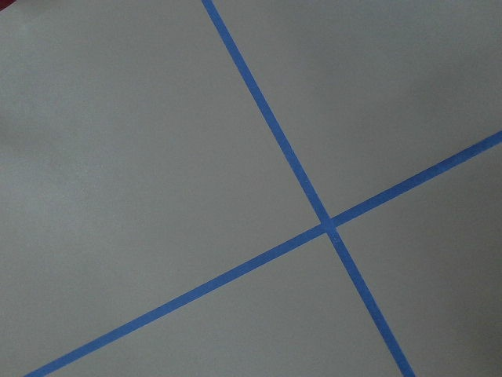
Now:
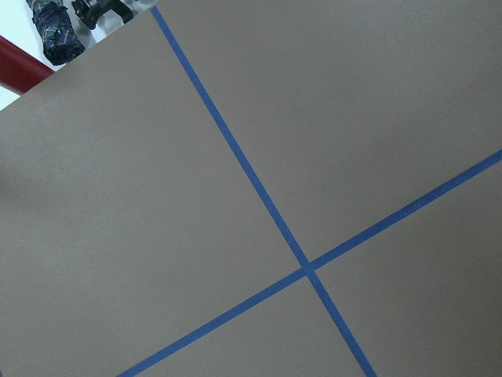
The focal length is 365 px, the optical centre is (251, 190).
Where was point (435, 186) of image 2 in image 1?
[476, 140]
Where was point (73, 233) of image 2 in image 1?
[59, 174]
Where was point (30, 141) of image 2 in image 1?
[10, 66]
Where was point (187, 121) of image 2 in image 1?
[196, 51]
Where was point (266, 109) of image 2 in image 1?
[290, 42]
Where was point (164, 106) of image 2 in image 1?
[170, 32]
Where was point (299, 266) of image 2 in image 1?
[318, 222]
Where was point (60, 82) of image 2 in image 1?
[45, 1]
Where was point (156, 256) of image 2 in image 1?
[155, 204]
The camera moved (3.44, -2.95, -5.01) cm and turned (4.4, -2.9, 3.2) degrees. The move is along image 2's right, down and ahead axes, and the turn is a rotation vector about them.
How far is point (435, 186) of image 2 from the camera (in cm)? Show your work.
Same point in image 1: (476, 140)
Lens distortion: small
Corrected for the turn = (476, 140) rotated by (-4.4, 2.9, -3.2) degrees = (498, 154)
Parallax in x = 498 - 435 = 63 px
Pixels from centre = 498 - 251 = 247 px
Depth = (focal length * move right - pixels from centre * move ahead) / parallax = (365 * 3.44 - 247 * (-5.01)) / 63 = (1255.6 - (-1237.47)) / 63 = 2493.07 / 63 = 39.6 cm
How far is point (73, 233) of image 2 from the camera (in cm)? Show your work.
Same point in image 1: (59, 174)
Lens distortion: small
Corrected for the turn = (59, 174) rotated by (-4.4, 2.9, -3.2) degrees = (82, 212)
Parallax in y = 212 - 233 = -21 px
Pixels from centre = 212 - 190 = 22 px
Depth = (focal length * move down - pixels from centre * move ahead) / parallax = (365 * (-2.95) - 22 * (-5.01)) / (-21) = (-1076.75 - (-110.22)) / (-21) = -966.53 / (-21) = 46.0 cm
